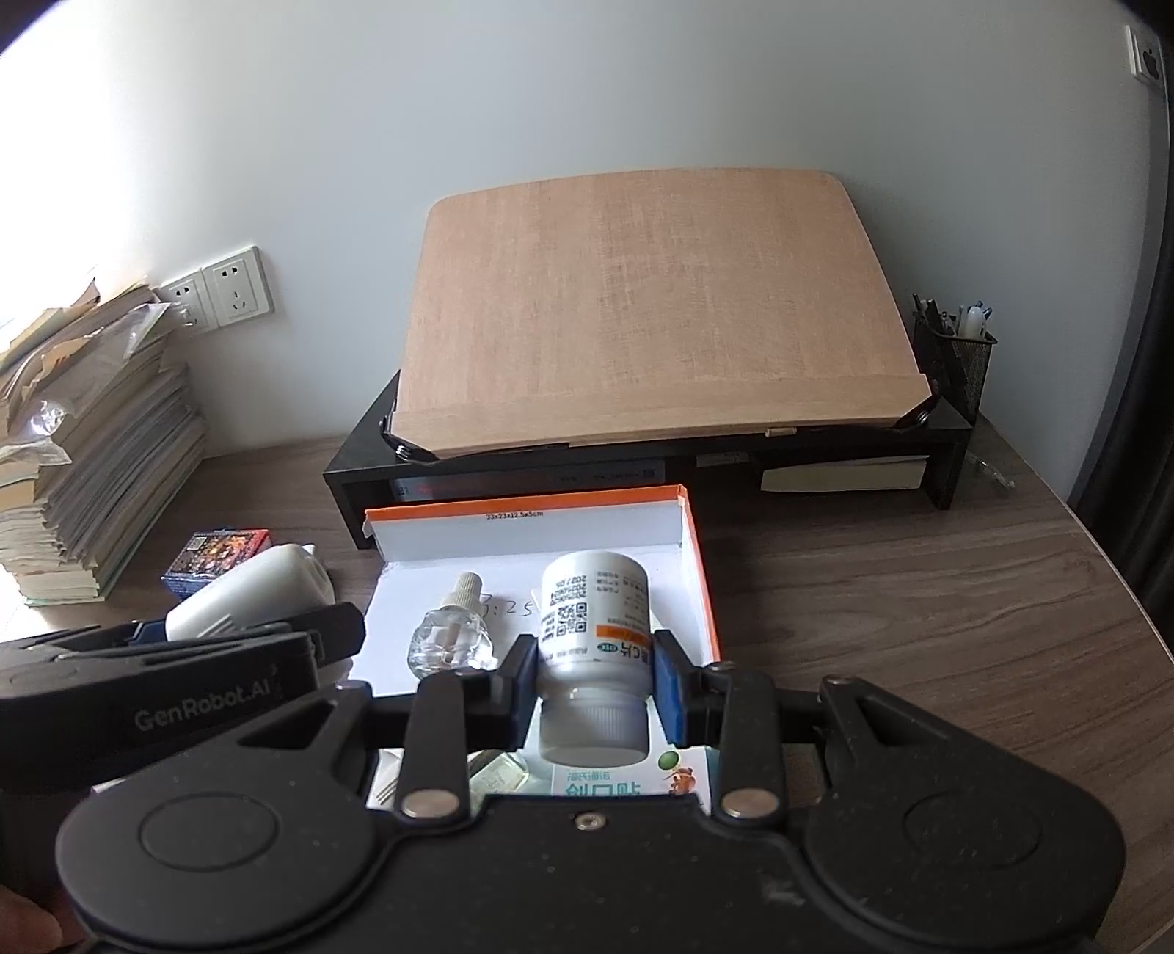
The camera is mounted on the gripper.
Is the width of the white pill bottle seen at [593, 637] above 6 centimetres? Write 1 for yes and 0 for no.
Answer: 0
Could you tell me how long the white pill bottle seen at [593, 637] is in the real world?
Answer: 5.3 centimetres.
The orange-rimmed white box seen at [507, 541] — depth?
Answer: 37.9 centimetres.
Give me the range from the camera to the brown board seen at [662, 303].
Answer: 37.7 centimetres.
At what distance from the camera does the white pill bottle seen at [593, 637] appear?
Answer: 12.4 centimetres.
